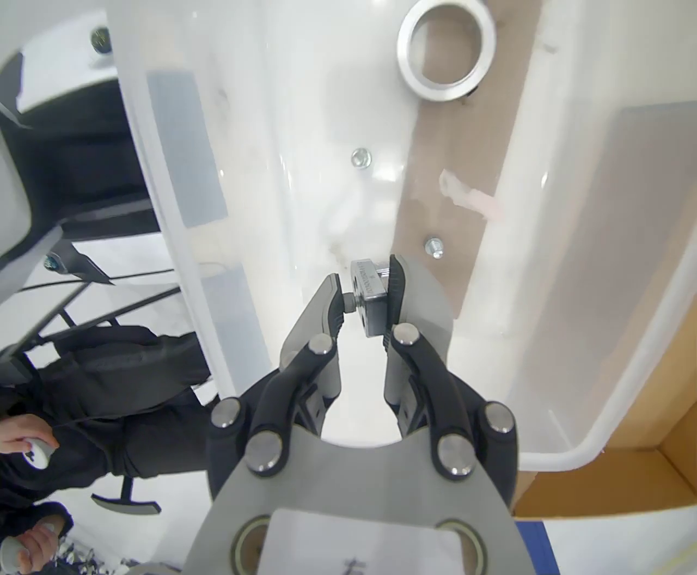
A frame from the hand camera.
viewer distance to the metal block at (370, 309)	11.8 cm
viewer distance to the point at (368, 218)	18.2 cm
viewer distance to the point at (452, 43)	13.6 cm
